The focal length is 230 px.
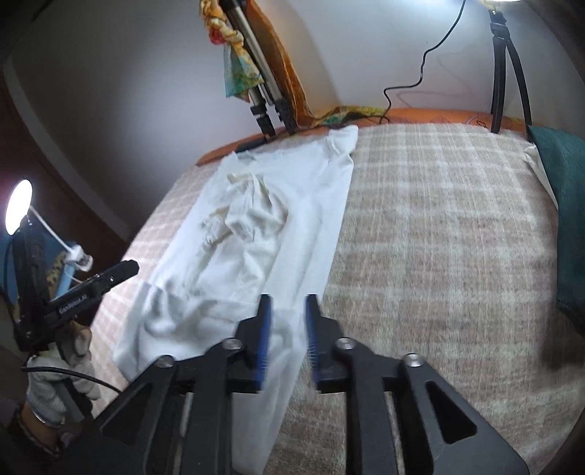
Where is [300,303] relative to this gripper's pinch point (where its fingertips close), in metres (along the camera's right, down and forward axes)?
(0.011, 0.011, 0.039)

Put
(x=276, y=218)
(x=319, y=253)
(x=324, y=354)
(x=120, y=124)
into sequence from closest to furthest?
(x=324, y=354), (x=319, y=253), (x=276, y=218), (x=120, y=124)

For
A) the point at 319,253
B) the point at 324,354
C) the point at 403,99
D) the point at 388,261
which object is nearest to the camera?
the point at 324,354

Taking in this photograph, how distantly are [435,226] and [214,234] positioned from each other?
236mm

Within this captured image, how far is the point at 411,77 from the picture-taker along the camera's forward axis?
0.828ft

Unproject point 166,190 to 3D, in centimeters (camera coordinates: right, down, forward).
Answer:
(-47.8, -21.0, 78.4)

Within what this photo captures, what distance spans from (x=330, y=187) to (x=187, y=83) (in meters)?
0.44

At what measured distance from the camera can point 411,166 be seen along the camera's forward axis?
21.1cm

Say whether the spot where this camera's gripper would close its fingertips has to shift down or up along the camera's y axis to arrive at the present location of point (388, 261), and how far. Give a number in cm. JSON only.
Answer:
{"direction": "up", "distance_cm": 2.2}

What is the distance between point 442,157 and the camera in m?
0.20

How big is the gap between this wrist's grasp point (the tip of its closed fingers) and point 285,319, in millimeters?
41

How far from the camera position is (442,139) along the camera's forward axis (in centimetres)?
21.9

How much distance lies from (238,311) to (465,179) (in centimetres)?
26.4

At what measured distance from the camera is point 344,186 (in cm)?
22.8

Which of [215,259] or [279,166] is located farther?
[279,166]

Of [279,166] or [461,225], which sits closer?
[461,225]

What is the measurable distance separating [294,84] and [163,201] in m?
0.39

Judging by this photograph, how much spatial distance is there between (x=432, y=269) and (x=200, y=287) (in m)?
0.22

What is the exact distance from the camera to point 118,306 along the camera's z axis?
0.962 feet

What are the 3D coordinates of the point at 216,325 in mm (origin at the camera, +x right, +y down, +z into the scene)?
(-63, 75, 185)

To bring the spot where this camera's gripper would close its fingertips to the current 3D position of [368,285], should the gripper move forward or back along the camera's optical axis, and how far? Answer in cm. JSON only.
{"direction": "forward", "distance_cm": 2.7}

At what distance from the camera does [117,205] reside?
111.0 cm

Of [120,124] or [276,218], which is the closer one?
[276,218]

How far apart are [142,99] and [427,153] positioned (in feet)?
2.27

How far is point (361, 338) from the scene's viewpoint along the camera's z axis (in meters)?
0.13

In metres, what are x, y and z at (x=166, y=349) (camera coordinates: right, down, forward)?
(-0.121, 0.110, 0.184)

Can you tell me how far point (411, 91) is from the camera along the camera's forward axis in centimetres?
27.4
